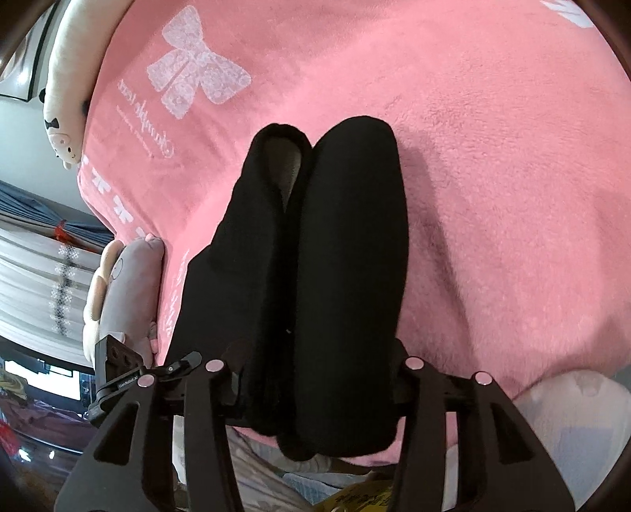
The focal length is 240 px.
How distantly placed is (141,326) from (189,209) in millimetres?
356

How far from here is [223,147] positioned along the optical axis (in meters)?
0.470

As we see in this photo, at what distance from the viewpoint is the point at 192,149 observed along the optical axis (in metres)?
0.483

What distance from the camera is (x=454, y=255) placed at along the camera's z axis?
0.105 m

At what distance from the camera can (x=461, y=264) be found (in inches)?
4.00

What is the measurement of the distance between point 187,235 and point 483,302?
646 millimetres

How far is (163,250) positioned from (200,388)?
2.562ft

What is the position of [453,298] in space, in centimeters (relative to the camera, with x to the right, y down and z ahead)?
(6.7, 2.0, 10.1)

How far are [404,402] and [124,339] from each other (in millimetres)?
665

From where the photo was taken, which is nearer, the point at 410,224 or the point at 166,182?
the point at 410,224

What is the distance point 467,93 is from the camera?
11.3cm

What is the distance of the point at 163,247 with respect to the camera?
0.698 m

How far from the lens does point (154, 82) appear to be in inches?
14.48

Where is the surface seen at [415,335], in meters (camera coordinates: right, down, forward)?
(0.051, 0.040, 0.111)

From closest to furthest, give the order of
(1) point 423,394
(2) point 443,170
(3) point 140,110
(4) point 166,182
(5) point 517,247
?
(1) point 423,394 < (5) point 517,247 < (2) point 443,170 < (3) point 140,110 < (4) point 166,182

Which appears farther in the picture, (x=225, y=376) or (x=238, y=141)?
(x=238, y=141)

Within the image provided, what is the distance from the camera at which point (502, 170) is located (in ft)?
0.310

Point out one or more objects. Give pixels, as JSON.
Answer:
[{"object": "pants", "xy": [323, 276]}, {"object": "long cream plush", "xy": [63, 99]}]
